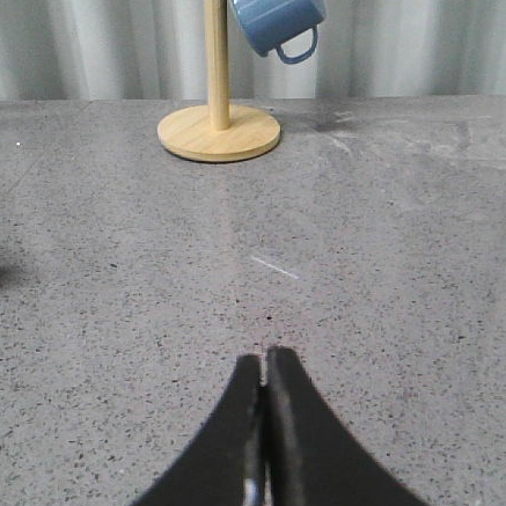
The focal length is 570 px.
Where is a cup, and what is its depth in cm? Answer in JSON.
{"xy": [277, 7], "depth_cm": 48.8}
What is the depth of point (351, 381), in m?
0.31
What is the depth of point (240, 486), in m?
0.07
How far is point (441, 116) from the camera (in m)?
0.64
